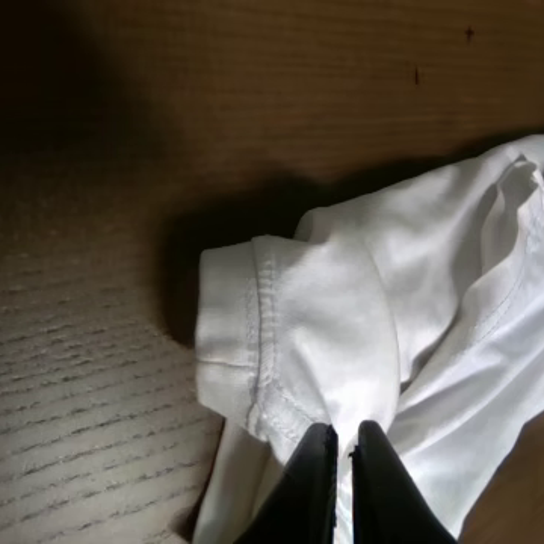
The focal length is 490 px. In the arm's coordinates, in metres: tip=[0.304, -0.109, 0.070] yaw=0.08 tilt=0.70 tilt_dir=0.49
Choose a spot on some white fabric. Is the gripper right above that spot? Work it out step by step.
White fabric: at (463, 289)
Spot straight below the gripper: (226, 371)
Gap right in the picture ≈ 0.105 m
Gap up in the picture ≈ 0.008 m
Picture right, in the arm's axes = (cos(yaw), sin(yaw)) = (cos(0.08), sin(0.08)) = (0.997, 0.080)
Picture up, in the arm's axes = (-sin(yaw), cos(yaw)) = (-0.080, 0.997)
Move = gap right × picture right + gap up × picture up = 0.105 × (0.997, 0.080) + 0.008 × (-0.080, 0.997) = (0.104, 0.016) m
New position = tip + move = (0.304, -0.109) + (0.104, 0.016) = (0.408, -0.093) m
Distance to move = √(0.104² + 0.016²) = 0.105 m
Lined up (within 0.02 m)? 0.105 ≥ 0.02, so no
